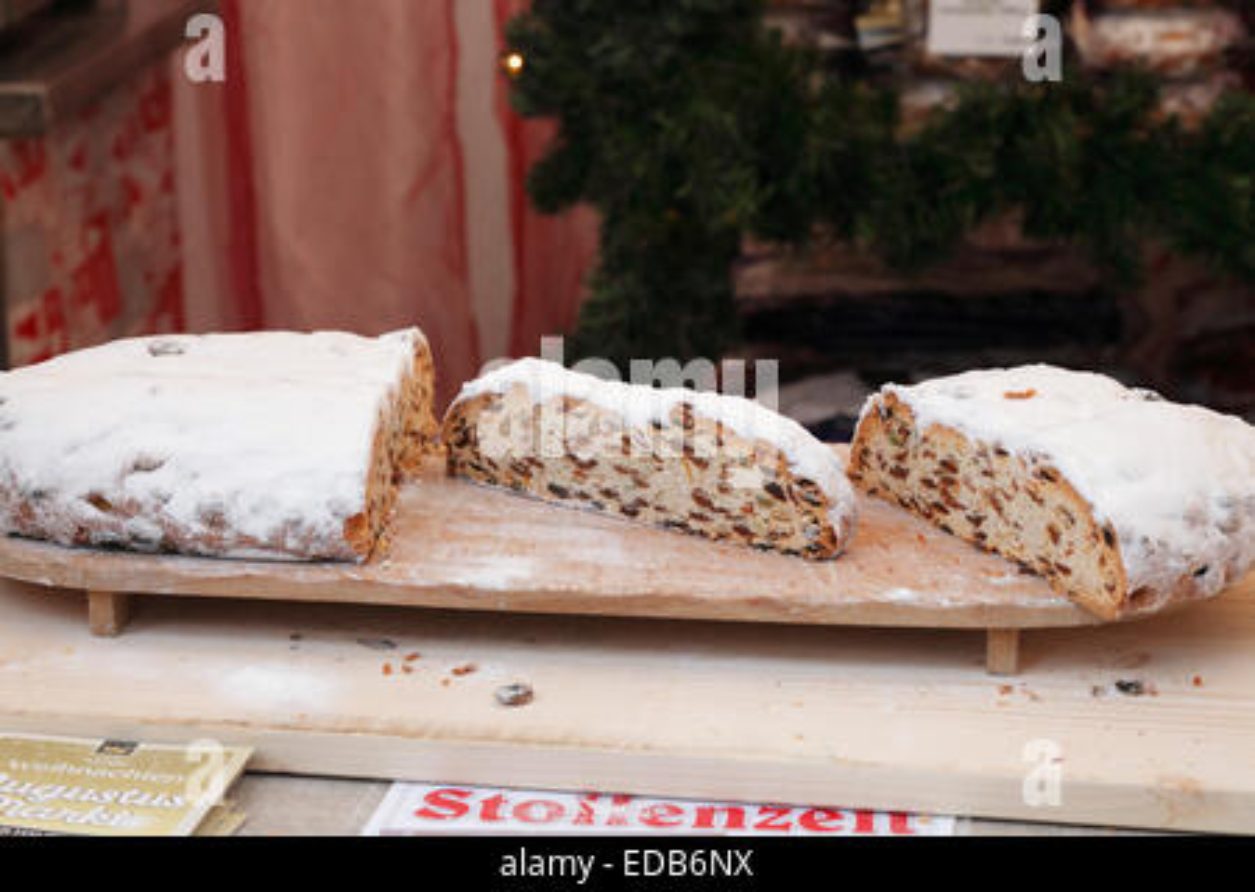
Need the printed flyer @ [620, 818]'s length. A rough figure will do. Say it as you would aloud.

Twenty-three centimetres.

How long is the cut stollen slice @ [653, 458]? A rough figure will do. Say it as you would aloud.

Eighteen centimetres.

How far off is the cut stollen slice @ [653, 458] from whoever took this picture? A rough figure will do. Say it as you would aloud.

One hundred centimetres.

